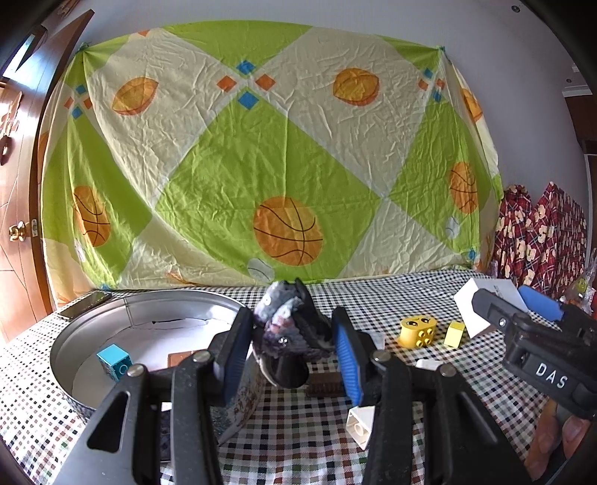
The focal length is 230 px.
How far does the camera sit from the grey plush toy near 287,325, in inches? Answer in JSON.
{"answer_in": 3.8}
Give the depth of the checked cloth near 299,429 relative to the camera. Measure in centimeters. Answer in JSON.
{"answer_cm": 16.3}
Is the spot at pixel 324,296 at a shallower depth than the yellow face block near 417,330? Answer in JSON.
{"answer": false}
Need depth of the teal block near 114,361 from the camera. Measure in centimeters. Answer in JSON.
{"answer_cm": 18.0}
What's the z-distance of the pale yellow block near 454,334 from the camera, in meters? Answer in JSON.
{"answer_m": 0.254}
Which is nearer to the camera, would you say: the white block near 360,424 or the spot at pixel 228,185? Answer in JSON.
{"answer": "white block near 360,424"}
